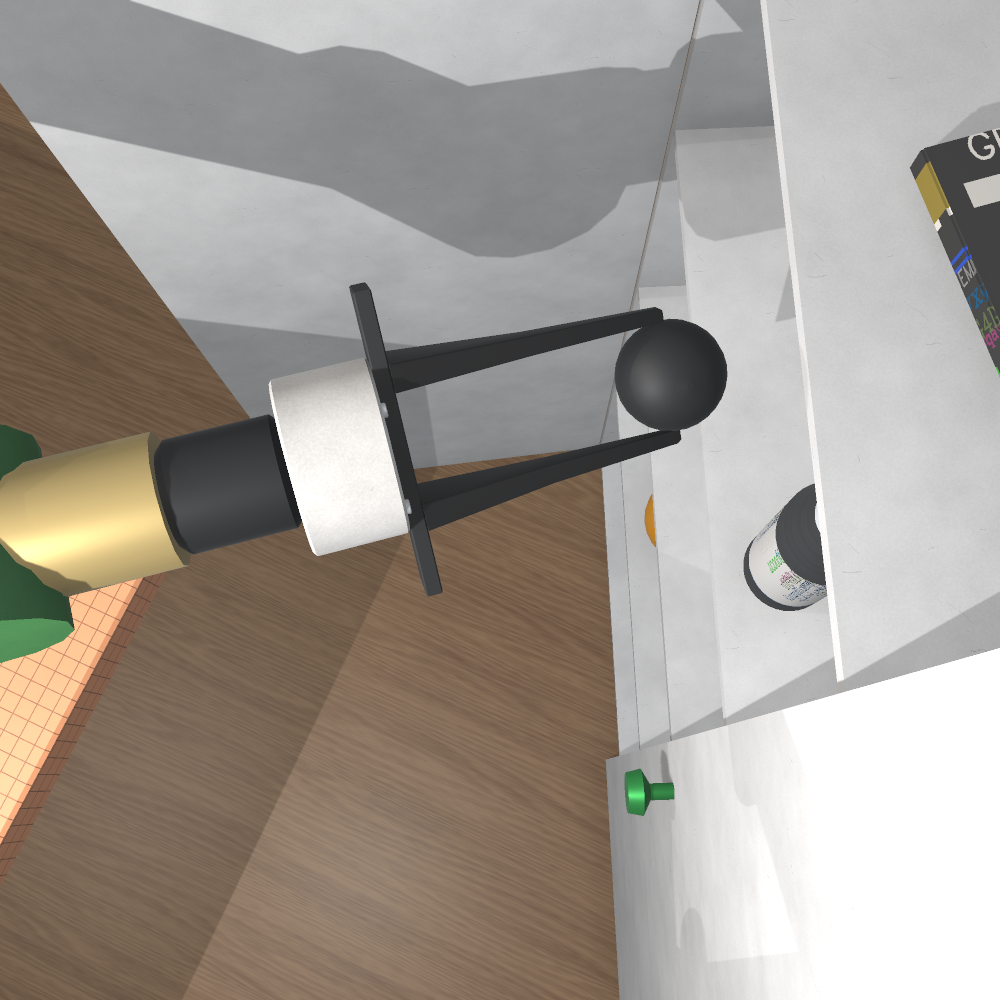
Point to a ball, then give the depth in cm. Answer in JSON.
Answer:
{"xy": [671, 375], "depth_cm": 36.8}

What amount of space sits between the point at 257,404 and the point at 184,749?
1.382 ft

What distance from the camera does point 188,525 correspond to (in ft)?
1.150

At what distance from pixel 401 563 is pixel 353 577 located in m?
0.056

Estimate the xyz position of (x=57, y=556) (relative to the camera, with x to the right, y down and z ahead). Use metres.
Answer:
(-0.139, 0.018, 0.342)

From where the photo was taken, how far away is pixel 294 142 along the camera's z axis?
614 mm

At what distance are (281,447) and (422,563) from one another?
65mm

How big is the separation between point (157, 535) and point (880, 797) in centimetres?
22.7

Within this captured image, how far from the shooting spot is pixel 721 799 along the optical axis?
1.619 ft

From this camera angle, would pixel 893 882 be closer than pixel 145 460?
Yes

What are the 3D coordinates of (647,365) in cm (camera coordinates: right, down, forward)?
(5.0, -4.6, 37.1)

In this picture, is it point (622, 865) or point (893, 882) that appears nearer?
point (893, 882)

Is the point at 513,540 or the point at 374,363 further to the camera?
the point at 513,540

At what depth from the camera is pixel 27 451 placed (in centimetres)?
36.2

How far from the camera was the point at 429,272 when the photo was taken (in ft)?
2.580

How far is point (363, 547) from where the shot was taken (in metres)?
1.234

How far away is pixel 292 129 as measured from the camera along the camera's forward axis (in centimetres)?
60.2

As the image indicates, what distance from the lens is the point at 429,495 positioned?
37.9cm
